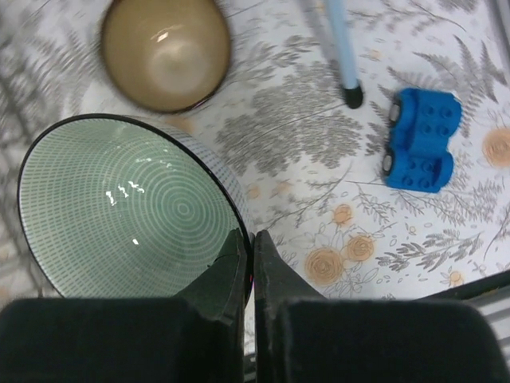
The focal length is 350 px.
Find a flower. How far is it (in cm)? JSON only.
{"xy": [323, 261], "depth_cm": 35.3}
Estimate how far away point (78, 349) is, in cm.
3.1
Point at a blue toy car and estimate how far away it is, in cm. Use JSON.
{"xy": [426, 111], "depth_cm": 30.4}
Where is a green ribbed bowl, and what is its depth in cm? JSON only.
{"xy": [133, 207], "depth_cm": 18.4}
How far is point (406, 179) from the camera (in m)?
0.324
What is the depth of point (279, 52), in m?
0.339
